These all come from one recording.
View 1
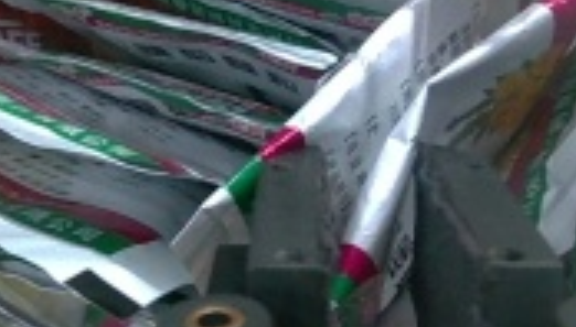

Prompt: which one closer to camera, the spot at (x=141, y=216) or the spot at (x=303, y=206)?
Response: The spot at (x=303, y=206)

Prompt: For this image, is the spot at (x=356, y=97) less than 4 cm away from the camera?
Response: No

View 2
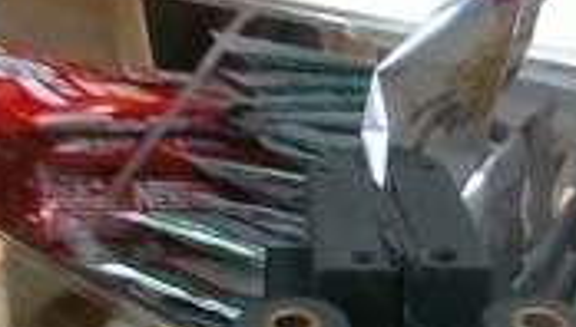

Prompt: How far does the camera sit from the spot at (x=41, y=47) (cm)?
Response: 31.9 cm

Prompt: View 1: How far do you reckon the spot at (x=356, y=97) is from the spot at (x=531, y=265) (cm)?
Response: 3.0 cm

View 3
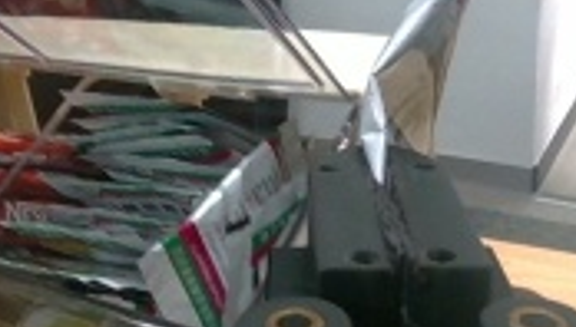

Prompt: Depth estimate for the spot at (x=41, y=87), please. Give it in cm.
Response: 42.4 cm

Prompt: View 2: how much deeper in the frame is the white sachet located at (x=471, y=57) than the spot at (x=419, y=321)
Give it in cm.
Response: 3.5 cm

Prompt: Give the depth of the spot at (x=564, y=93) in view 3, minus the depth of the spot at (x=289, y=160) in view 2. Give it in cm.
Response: 194.5 cm

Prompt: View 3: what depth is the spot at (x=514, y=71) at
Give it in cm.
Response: 186.2 cm

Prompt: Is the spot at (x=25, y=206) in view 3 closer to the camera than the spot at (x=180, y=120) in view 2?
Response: No

